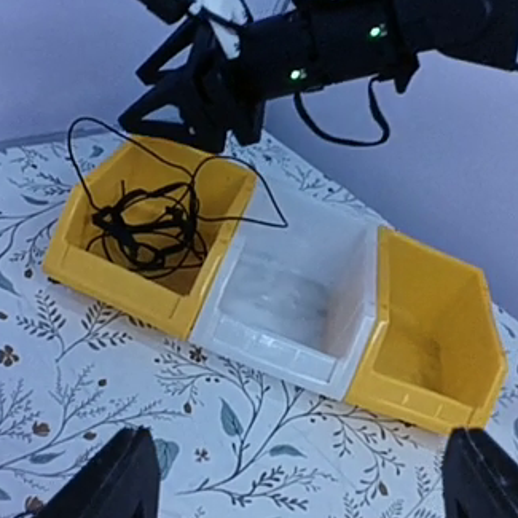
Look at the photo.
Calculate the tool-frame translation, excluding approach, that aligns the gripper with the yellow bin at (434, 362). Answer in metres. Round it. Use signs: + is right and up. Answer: [0.13, -0.28]
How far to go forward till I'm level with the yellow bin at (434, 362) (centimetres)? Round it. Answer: 30
